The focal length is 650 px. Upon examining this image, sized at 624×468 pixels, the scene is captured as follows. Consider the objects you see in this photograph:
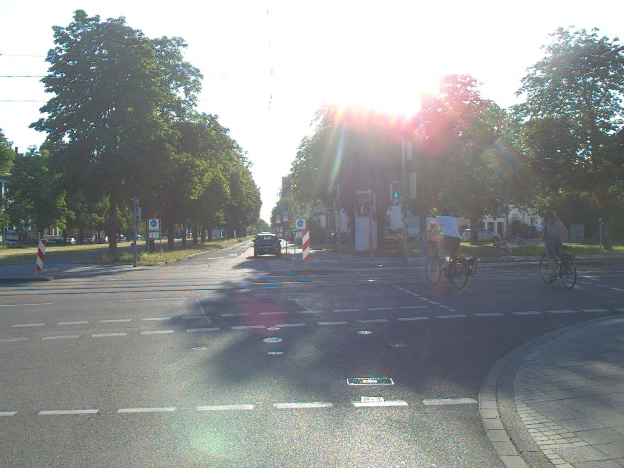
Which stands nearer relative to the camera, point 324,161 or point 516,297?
point 516,297

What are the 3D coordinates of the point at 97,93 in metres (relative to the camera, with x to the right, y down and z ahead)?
(-11.56, -7.22, 34.77)

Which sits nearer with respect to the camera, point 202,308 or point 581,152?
point 202,308

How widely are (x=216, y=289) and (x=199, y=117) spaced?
35.1 meters

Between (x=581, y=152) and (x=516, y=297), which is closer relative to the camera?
(x=516, y=297)

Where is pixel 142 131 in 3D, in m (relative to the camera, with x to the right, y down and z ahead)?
(-9.86, -5.64, 37.48)

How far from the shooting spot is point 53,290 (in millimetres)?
17118

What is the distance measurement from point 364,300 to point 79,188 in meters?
28.9

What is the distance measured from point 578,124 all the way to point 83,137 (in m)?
28.3

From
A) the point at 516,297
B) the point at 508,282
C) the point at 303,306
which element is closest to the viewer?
the point at 303,306

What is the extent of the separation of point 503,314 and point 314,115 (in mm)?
34788

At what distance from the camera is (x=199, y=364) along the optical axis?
768 cm

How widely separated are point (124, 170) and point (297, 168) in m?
21.5

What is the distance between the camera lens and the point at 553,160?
3309cm

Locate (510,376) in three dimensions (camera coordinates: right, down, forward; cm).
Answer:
(207, 142, 688)

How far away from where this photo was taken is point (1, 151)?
65.5m

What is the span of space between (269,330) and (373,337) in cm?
165

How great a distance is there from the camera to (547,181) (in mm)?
33282

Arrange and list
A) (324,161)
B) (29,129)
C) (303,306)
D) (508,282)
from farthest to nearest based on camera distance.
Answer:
(324,161) > (29,129) > (508,282) > (303,306)

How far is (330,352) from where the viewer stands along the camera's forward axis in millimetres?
8324

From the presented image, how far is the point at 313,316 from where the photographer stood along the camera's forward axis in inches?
447

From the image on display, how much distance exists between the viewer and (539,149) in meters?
33.5

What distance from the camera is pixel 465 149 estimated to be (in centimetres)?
3466
